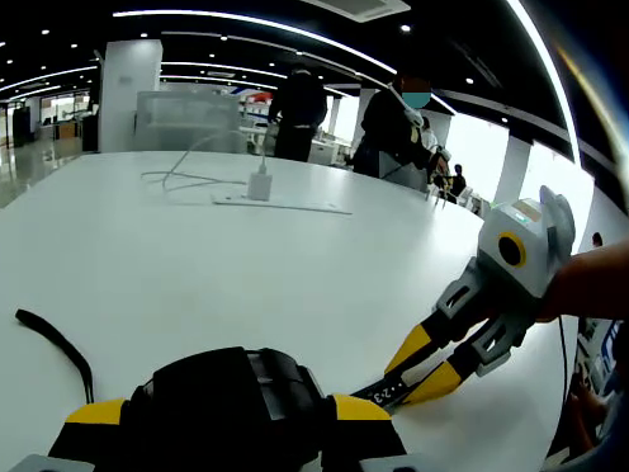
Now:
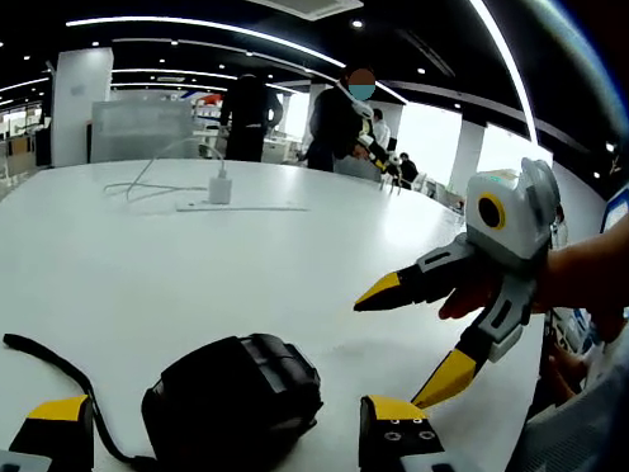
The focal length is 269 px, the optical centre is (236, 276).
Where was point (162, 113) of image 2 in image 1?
[211, 107]
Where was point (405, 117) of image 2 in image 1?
[453, 128]
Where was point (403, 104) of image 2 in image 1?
[452, 115]
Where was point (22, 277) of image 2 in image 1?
[46, 256]
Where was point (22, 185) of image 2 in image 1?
[62, 168]
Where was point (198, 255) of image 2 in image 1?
[227, 250]
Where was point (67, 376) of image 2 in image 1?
[68, 358]
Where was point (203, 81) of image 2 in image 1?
[253, 78]
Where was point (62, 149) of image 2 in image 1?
[109, 136]
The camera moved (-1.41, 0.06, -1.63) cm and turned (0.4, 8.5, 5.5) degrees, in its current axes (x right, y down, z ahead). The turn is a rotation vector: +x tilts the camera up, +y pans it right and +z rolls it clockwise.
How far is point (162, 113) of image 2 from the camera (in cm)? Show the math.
Same point in image 1: (211, 107)
Lens distortion: too large to triangulate
Depth ≈ 97.0 cm
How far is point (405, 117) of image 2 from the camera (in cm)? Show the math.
Same point in image 1: (453, 128)
Lens distortion: too large to triangulate
Depth ≈ 448.4 cm
